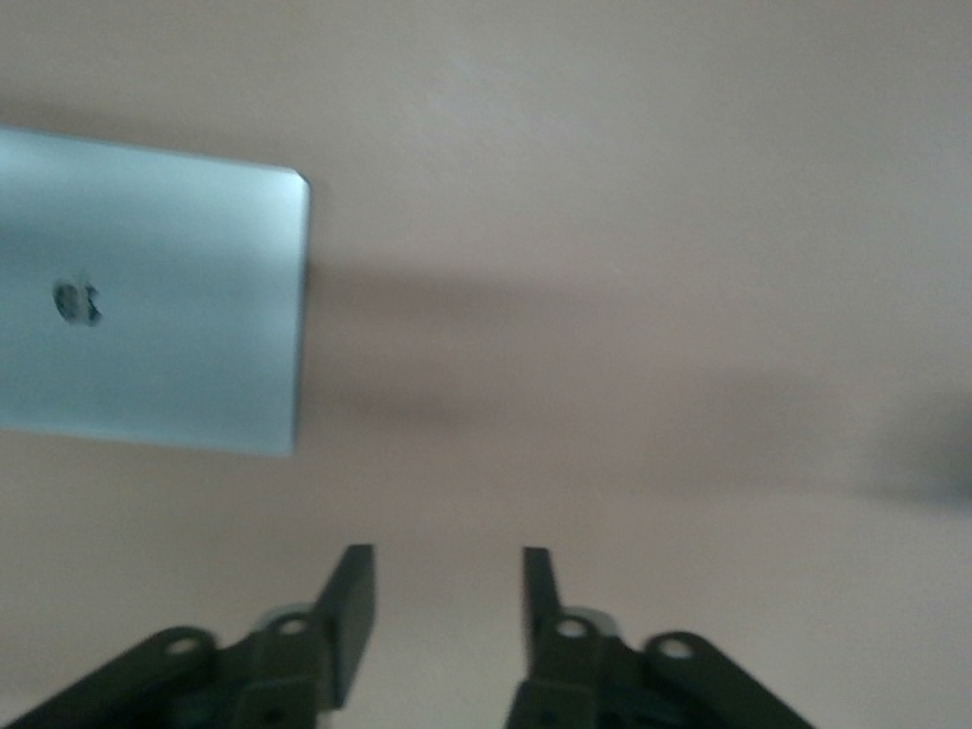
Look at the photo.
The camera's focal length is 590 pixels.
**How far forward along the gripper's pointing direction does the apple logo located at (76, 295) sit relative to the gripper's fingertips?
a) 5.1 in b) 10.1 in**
b

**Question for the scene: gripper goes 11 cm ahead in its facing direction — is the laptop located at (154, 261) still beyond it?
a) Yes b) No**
a

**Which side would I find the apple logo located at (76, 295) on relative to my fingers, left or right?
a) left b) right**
a

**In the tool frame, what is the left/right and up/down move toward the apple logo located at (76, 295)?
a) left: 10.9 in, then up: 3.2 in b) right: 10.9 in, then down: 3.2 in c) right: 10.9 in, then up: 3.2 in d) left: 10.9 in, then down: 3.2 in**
a

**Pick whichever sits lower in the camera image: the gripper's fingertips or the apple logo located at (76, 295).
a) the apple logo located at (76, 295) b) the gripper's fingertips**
b

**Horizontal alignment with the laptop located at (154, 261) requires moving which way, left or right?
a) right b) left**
b

